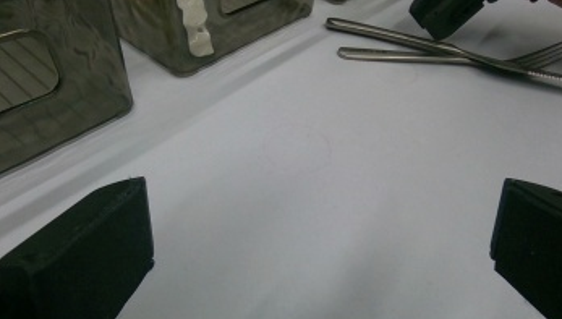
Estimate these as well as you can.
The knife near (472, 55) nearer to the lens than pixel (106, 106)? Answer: No
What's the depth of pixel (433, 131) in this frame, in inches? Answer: 9.1 inches
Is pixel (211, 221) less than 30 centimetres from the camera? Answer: Yes
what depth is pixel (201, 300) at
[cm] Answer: 14.5 centimetres
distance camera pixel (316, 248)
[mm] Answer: 166 millimetres
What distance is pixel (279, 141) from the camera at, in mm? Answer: 210 millimetres
